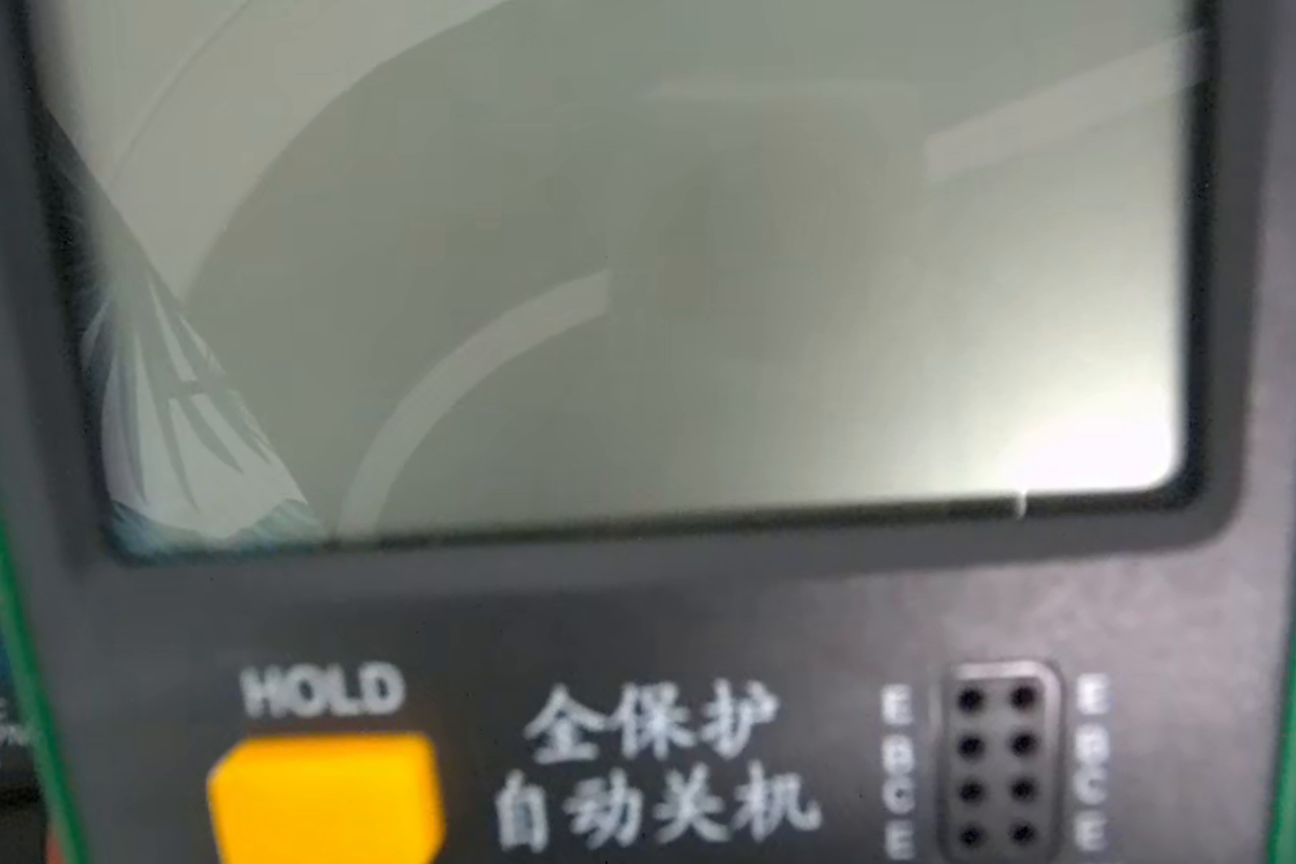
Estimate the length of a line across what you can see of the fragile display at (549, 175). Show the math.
True size ≈ 5.7 cm
Endpoints: (81, 208), (1193, 131)
Size in pixels = √((1193 - 81)² + (208 - 131)²) = 1115 px
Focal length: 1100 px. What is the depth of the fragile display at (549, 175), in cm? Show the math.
Distance from the camera = focal length × true size / size in pixels = 1100 × 5.7 / 1115 = 5.6 cm
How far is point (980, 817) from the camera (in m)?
0.059
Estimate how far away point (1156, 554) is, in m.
0.057
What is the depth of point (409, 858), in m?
0.061
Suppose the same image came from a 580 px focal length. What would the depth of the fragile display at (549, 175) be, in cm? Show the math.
Distance from the camera = focal length × true size / size in pixels = 580 × 5.7 / 1115 = 3.0 cm
